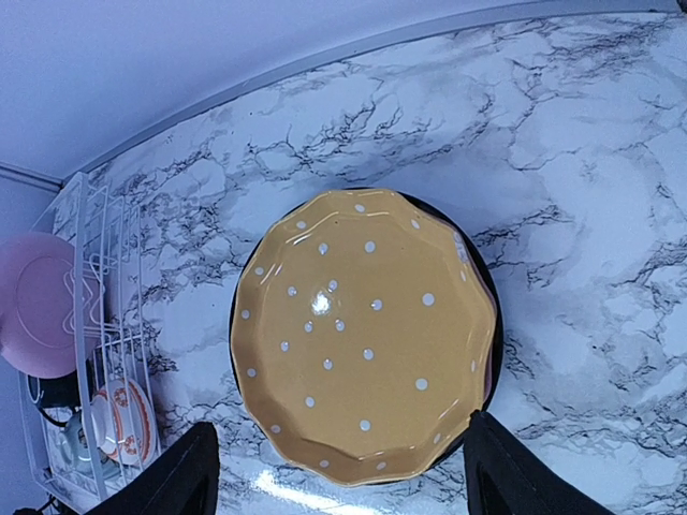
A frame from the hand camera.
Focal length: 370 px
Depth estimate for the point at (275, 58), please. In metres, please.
0.380
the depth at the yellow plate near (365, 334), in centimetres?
23.2
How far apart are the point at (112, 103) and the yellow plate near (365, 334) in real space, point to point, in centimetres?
49.8
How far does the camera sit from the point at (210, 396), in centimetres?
35.1
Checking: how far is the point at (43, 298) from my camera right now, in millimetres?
368
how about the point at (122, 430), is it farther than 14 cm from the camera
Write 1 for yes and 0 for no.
1
